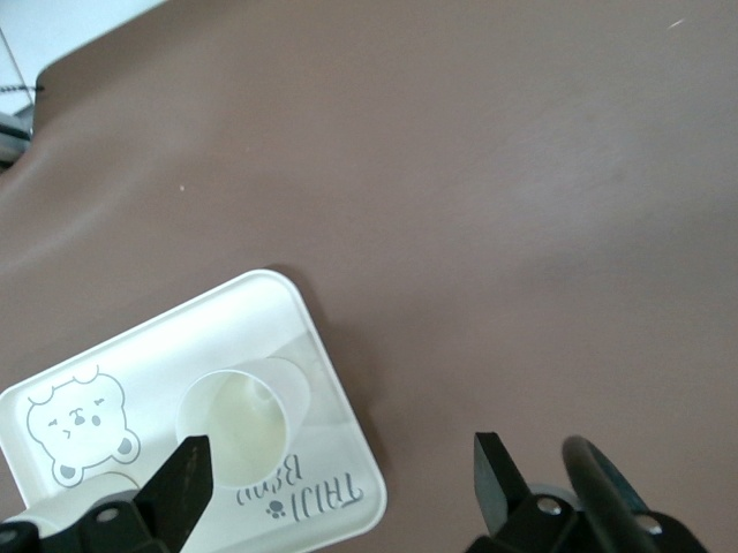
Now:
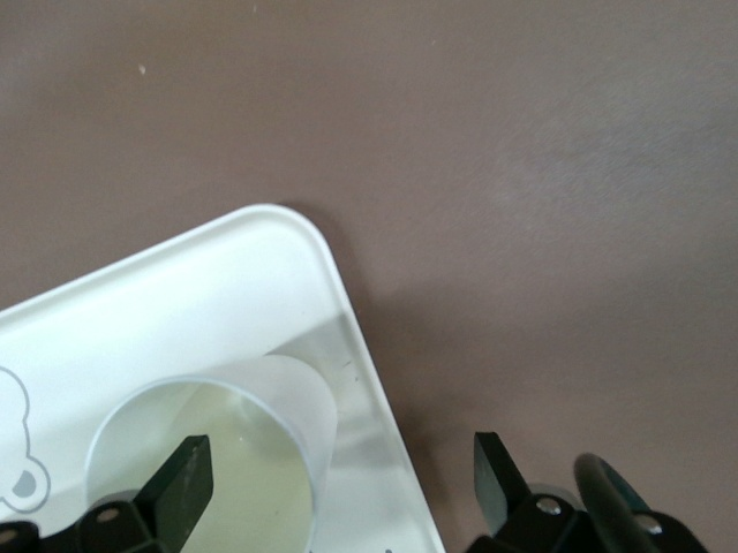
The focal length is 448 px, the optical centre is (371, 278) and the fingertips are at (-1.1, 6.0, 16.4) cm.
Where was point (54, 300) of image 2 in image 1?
[139, 331]
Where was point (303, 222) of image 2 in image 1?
[283, 279]
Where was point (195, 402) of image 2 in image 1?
[228, 385]
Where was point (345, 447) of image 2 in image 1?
[316, 411]
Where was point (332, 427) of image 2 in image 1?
[305, 398]
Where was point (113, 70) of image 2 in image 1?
[164, 189]
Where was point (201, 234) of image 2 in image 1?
[222, 289]
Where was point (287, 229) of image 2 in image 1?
[274, 282]
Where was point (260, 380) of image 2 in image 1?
[260, 371]
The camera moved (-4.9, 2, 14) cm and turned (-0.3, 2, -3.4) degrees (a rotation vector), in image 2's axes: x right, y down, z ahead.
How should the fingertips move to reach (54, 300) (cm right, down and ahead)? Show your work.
Same point in image 1: (139, 331)
Lens distortion: small
With the camera's turn undone = (139, 331) rotated by (0.3, -2, 3.4) degrees = (116, 315)
Disparity in x = 116 − 54 = 62 px
Pixels from centre = 116 − 371 = -255 px
Depth = (focal length × move right − pixels from centre × move ahead) ÷ disparity = (448 × (-4.9) − (-255) × 14) ÷ 62 = (-2195.2 − (-3570)) ÷ 62 = 1374.8 ÷ 62 = 22.2 cm
Right of the camera ≈ -16.0 cm
Down from the camera ≈ 1.1 cm
From the fingertips = (right, down, depth) − fingertips = (-16.0, 1.1, 22.2) − (-1.1, 6.0, 16.4) = (-14.9, -4.9, 5.8) cm
Would the fingertips close on that exact spot? no
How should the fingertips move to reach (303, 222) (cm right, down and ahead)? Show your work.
Same point in image 1: (283, 279)
Lens distortion: small
With the camera's turn undone = (283, 279) rotated by (0.3, -2, 3.4) degrees = (267, 271)
Disparity in y = 271 − 222 = 49 px
Pixels from centre = 271 − 278 = -7 px
Depth = (focal length × move down − pixels from centre × move ahead) ÷ disparity = (448 × 2 − (-7) × 14) ÷ 49 = (896 − (-98)) ÷ 49 = 994 ÷ 49 = 20.3 cm
Right of the camera = (x − centre x) × depth ÷ focal length = (303 − 371) × 20.3 ÷ 448 = -3.1 cm
Down from the camera = (y − centre y) × depth ÷ focal length = (222 − 278) × 20.3 ÷ 448 = -2.5 cm
From the fingertips = (right, down, depth) − fingertips = (-3.1, -2.5, 20.3) − (-1.1, 6.0, 16.4) = (-2.0, -8.5, 3.9) cm
Would the fingertips close on that exact spot? no
